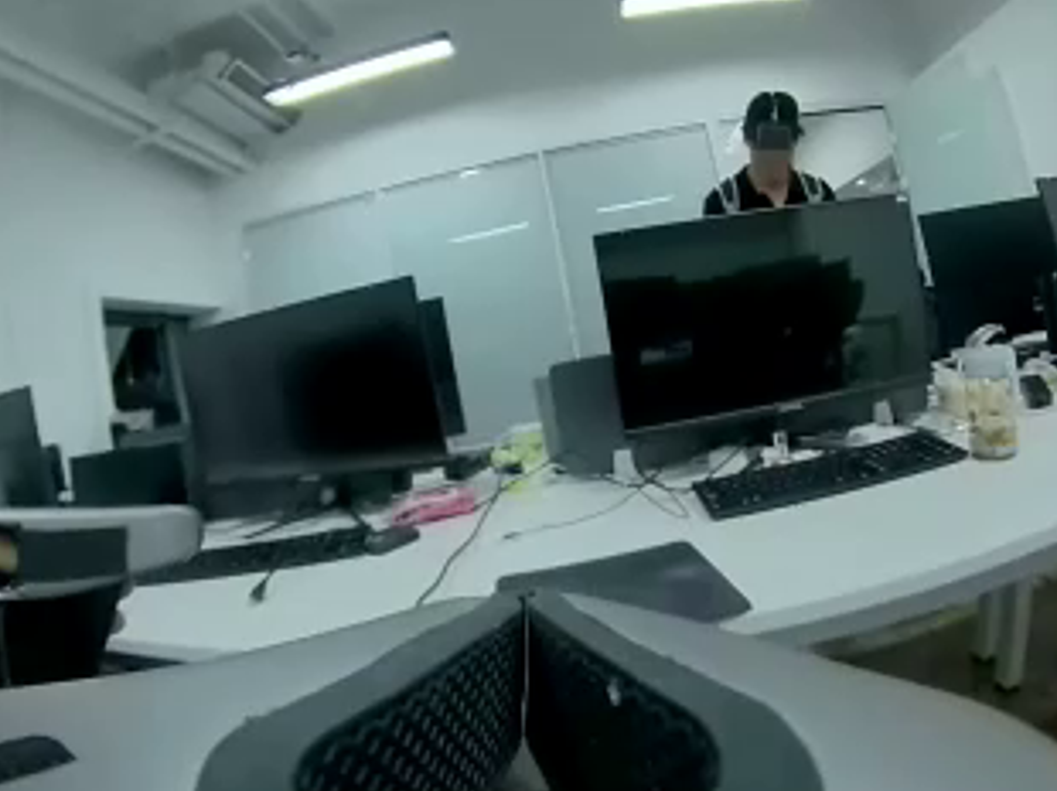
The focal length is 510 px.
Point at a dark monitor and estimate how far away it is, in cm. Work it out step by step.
Position in the image: (755, 311)
Edge pixels: (753, 212), (778, 409)
Span in pixels = sqrt((778 - 753)**2 + (409 - 212)**2) = 199 px
Physical span ~ 34.8 cm
Depth = focal length * physical span / span in pixels = 510 * 34.8 / 199 = 89.2 cm
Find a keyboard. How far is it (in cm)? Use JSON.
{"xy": [847, 468], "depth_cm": 71.6}
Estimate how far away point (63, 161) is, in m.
2.361
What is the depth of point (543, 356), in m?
3.404
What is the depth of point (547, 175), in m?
3.384
